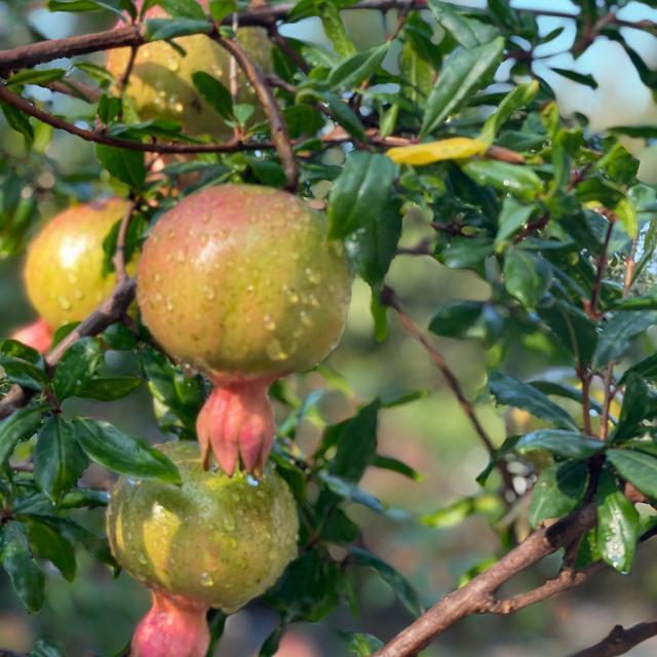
From the lens, the green leaf @ (122, 452) is about 665 mm away.
The unripe pomegranate @ (242, 304) sits 595 mm from the camera.
From where the picture was taken, the thick brown branch @ (488, 584) is about 675 mm away.
The real-world distance between the green leaf @ (122, 452) and the unripe pomegranate @ (242, 304) is approximately 101 mm.
